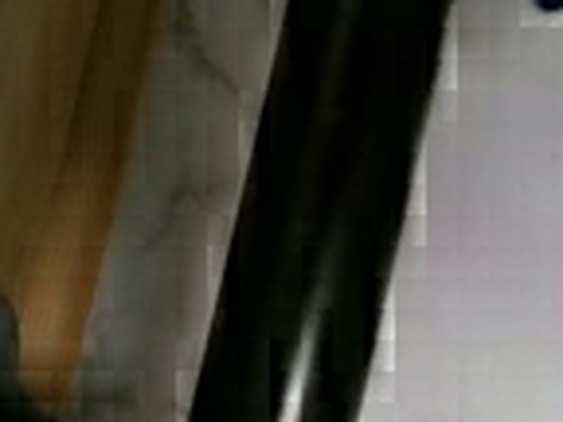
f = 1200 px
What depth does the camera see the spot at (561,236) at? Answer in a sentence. I'd say 24.0 centimeters.
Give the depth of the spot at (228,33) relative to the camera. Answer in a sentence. It's roughly 24.7 centimeters from the lens.
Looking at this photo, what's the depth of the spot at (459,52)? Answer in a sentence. The spot at (459,52) sits about 24.7 centimeters away.
